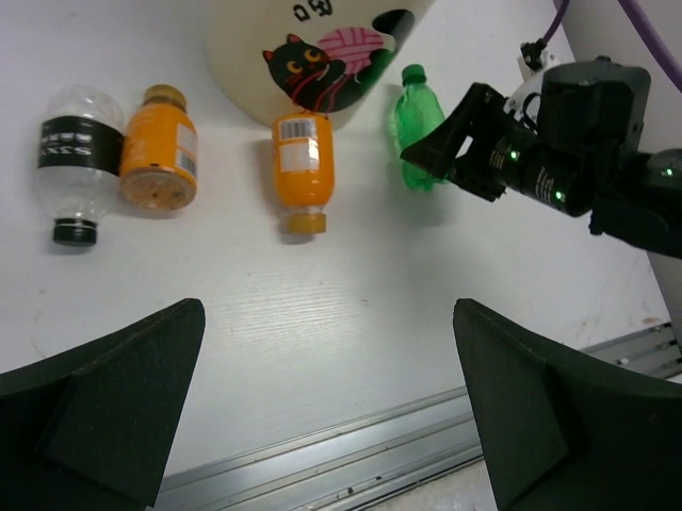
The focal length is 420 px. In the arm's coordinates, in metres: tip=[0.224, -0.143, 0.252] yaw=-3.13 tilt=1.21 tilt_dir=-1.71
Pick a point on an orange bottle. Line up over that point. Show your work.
Orange bottle: pixel (298, 160)
Spot straight below the gripper: (230, 355)
Offset right in the picture ≈ 0.043 m
Offset up in the picture ≈ 0.181 m
Picture right, in the arm's axes = (cos(yaw), sin(yaw)) = (cos(-3.13), sin(-3.13)) = (-1.000, -0.012)
Picture up, in the arm's axes = (-sin(yaw), cos(yaw)) = (0.012, -1.000)
Move = offset right × picture right + offset up × picture up = 0.043 × (-1.000, -0.012) + 0.181 × (0.012, -1.000) = (-0.041, -0.182) m
New position = tip + move = (0.224, -0.143) + (-0.041, -0.182) = (0.183, -0.325) m
Length of the move = √((-0.041)² + (-0.182)²) = 0.187 m
Lined up to begin with (within 0.02 m)? 0.187 ≥ 0.02, so no
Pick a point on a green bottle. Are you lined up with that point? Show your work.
Green bottle: pixel (419, 122)
Spot straight below the gripper: (230, 355)
Offset right in the picture ≈ 0.195 m
Offset up in the picture ≈ 0.275 m
Picture right, in the arm's axes = (cos(yaw), sin(yaw)) = (cos(-3.13), sin(-3.13)) = (-1.000, -0.012)
Picture up, in the arm's axes = (-sin(yaw), cos(yaw)) = (0.012, -1.000)
Move = offset right × picture right + offset up × picture up = 0.195 × (-1.000, -0.012) + 0.275 × (0.012, -1.000) = (-0.192, -0.277) m
New position = tip + move = (0.224, -0.143) + (-0.192, -0.277) = (0.032, -0.420) m
Length of the move = √((-0.192)² + (-0.277)²) = 0.337 m
Lined up (within 0.02 m)? 0.337 ≥ 0.02, so no
